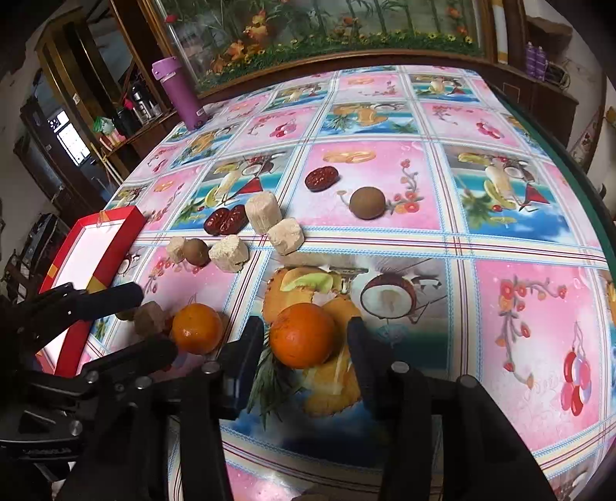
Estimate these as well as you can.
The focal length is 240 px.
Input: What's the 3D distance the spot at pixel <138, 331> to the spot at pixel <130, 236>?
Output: Somewhere around 0.162 metres.
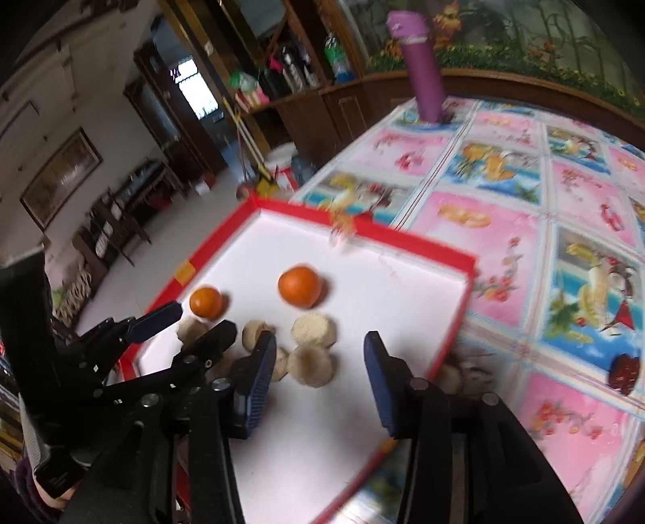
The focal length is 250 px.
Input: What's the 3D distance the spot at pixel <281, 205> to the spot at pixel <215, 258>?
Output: Somewhere around 0.098 metres.
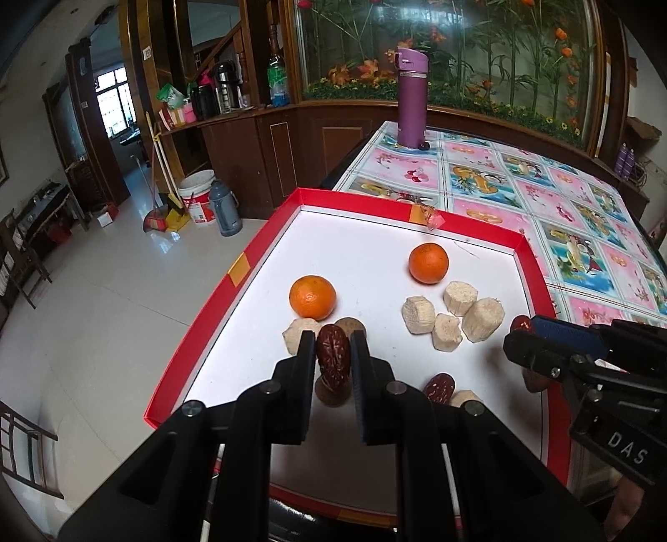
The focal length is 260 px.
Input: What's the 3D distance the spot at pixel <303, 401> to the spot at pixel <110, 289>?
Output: Somewhere around 1.910 metres.
